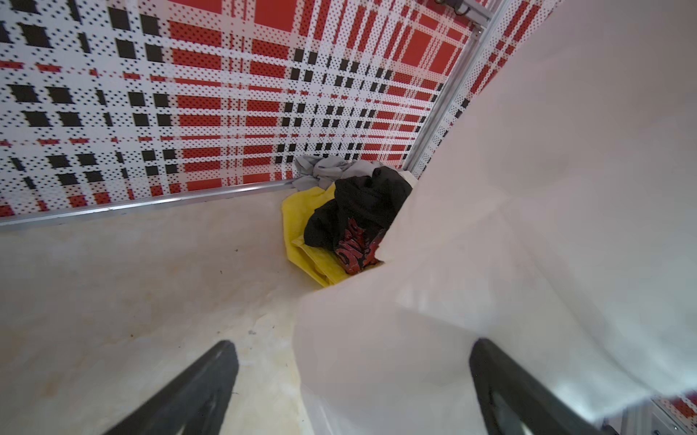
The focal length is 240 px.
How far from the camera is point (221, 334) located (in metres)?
0.35

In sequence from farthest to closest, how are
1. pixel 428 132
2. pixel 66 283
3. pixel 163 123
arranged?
pixel 428 132
pixel 163 123
pixel 66 283

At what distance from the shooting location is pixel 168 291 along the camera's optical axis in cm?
36.7

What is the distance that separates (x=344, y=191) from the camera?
0.46 meters

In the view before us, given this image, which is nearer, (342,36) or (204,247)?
(204,247)

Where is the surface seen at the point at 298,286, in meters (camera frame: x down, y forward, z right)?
(0.123, 0.446, -0.098)

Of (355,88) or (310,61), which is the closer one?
(310,61)

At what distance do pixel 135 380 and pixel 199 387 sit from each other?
13.17 inches

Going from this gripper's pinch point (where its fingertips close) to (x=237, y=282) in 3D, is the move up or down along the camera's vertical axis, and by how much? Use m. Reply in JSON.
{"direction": "down", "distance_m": 0.056}

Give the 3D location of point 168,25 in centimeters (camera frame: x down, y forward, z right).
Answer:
(-25.0, 34.2, -25.9)

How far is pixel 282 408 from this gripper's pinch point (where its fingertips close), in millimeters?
307

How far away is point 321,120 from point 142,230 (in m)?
0.42

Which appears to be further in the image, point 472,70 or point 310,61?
point 472,70

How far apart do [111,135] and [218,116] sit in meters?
0.16

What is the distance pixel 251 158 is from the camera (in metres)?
0.58

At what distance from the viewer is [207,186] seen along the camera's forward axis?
55.8cm

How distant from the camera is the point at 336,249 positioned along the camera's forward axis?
430 mm

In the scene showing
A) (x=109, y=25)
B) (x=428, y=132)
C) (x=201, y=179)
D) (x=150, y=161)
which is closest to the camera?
(x=109, y=25)

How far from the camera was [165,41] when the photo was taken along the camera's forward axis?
0.35m

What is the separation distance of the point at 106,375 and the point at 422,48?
0.81 m

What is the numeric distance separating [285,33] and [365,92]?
0.24 meters

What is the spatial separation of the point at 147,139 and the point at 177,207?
12.1 centimetres

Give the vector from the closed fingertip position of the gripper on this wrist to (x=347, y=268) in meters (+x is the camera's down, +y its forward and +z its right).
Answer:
(0.038, 0.341, -0.006)

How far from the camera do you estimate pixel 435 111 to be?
0.81 m

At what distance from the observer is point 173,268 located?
39.2cm

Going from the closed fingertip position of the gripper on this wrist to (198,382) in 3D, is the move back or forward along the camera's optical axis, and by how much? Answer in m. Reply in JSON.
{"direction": "back", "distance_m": 0.021}

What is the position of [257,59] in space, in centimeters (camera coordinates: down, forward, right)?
(-26.0, 43.7, -17.0)
